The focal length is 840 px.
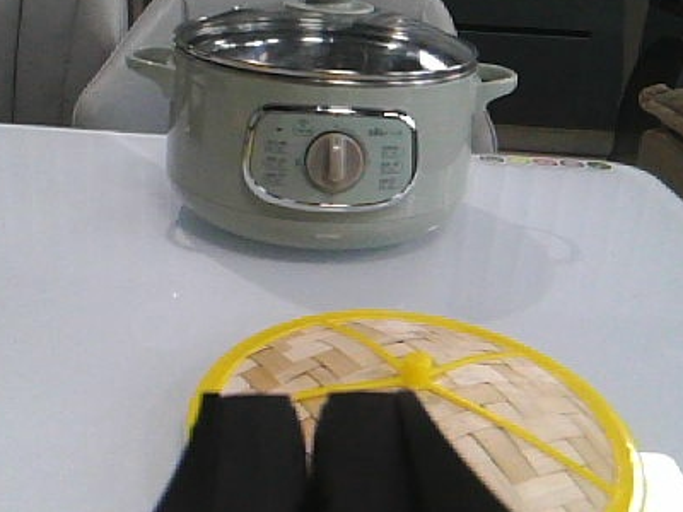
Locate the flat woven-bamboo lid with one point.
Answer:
(443,410)

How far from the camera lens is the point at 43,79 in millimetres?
1464

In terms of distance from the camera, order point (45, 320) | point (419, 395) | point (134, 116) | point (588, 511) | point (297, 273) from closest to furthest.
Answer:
point (588, 511) → point (419, 395) → point (45, 320) → point (297, 273) → point (134, 116)

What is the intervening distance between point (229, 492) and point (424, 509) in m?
0.022

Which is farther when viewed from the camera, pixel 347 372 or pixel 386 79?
pixel 386 79

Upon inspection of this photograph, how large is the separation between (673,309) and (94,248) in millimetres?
417

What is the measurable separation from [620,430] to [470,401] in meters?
0.084

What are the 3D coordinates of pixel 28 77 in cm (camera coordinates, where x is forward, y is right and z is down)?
(147.4, -56.0, -31.9)

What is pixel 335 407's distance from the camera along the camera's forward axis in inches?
4.63

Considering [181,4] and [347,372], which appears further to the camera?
[181,4]

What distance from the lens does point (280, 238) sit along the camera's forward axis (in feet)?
1.972

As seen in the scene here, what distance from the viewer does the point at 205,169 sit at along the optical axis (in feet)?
1.986

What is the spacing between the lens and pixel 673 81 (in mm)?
2095

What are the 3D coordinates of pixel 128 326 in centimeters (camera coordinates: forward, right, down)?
(51.7, -13.2, 4.4)

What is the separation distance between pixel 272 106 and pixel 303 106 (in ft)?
0.070

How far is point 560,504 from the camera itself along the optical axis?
14.47 inches

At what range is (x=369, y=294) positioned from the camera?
23.02 inches

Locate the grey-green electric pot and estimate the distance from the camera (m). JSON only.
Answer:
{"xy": [323, 128], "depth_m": 0.561}

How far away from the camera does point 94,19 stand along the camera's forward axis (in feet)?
4.506
